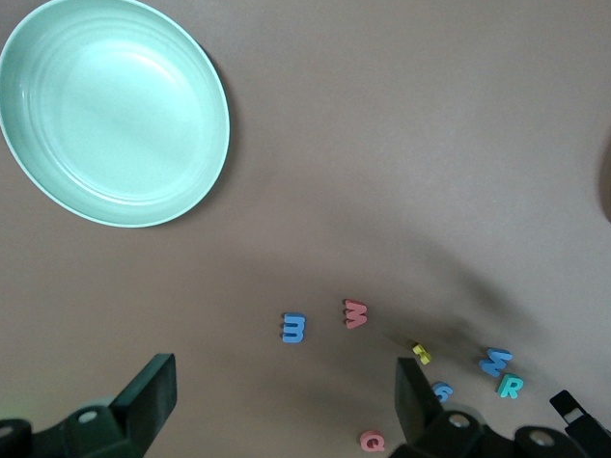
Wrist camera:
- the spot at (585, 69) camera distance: 37 centimeters
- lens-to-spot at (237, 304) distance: 43 centimeters
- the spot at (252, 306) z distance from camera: 43 centimeters
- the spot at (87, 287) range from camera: 41 centimeters
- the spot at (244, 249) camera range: 41 centimeters
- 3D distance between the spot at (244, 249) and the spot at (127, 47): 22 centimeters
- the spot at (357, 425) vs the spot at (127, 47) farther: The spot at (357, 425)
